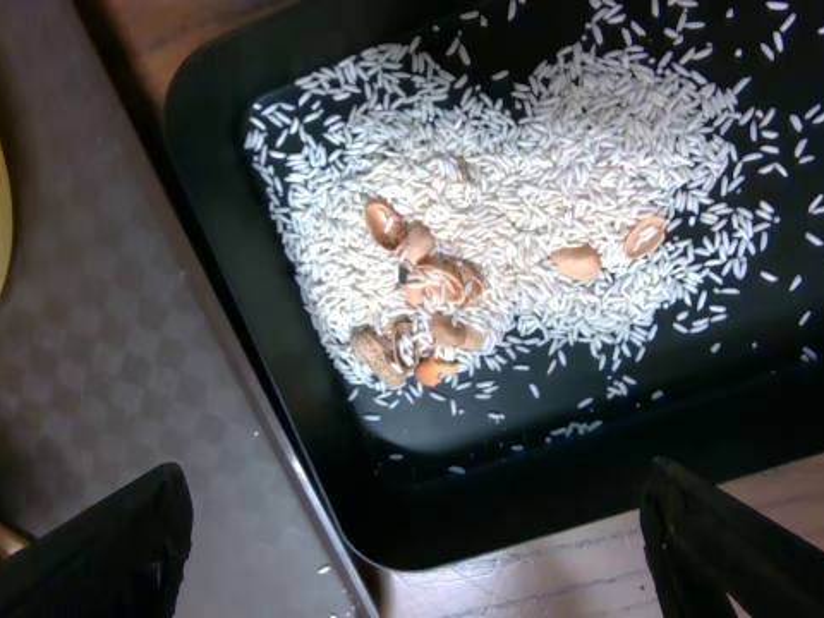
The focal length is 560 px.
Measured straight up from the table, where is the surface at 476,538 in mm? It's 34 mm up.
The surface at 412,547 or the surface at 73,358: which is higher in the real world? The surface at 412,547 is higher.
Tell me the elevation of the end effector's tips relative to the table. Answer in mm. The tips are 126 mm up.
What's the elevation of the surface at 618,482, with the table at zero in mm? Its height is 25 mm.
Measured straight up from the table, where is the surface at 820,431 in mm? It's 29 mm up.
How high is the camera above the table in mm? The camera is at 210 mm.
